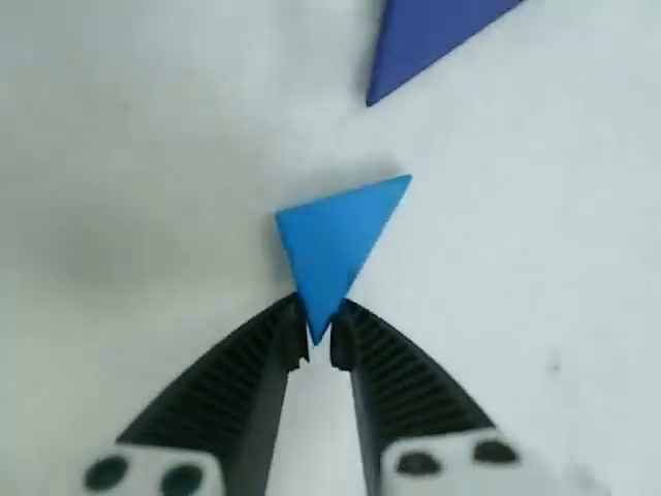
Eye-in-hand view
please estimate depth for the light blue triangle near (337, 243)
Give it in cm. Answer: Roughly 11.9 cm from the viewpoint.
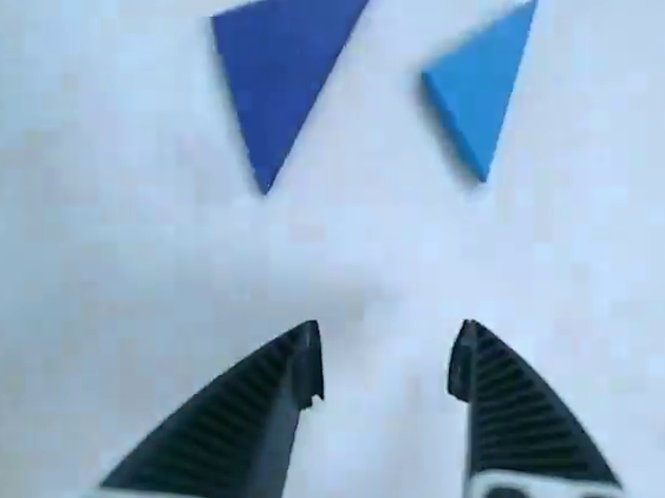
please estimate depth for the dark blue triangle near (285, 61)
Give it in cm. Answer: Roughly 15.0 cm from the viewpoint.
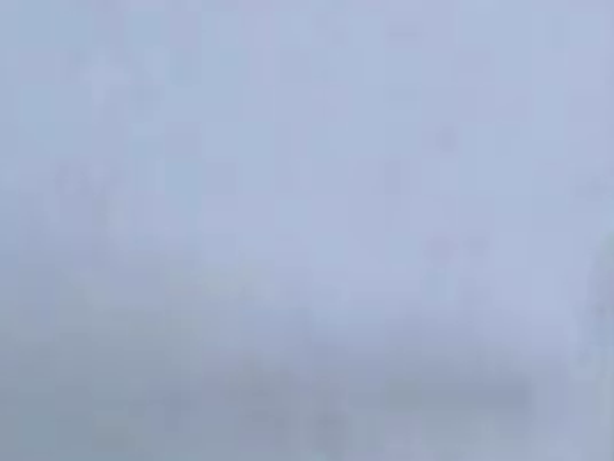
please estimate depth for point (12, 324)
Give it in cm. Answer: Roughly 14.6 cm from the viewpoint.
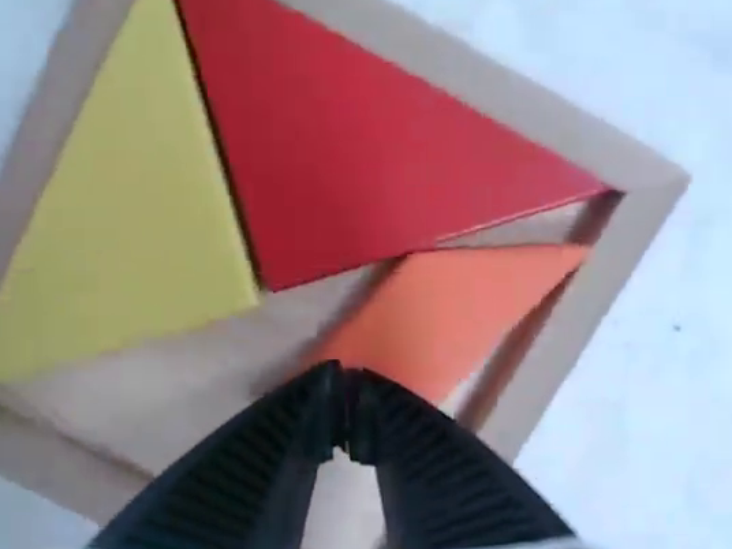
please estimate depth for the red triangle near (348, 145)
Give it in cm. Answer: Roughly 13.0 cm from the viewpoint.
